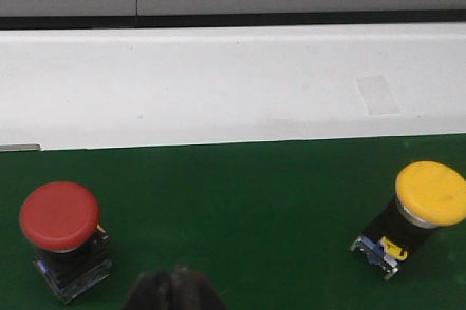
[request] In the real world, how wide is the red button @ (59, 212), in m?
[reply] 0.039
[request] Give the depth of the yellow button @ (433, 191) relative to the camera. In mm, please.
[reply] 274
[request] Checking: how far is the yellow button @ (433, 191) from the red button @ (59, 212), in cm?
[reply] 19.5
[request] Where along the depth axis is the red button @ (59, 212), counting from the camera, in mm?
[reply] 263
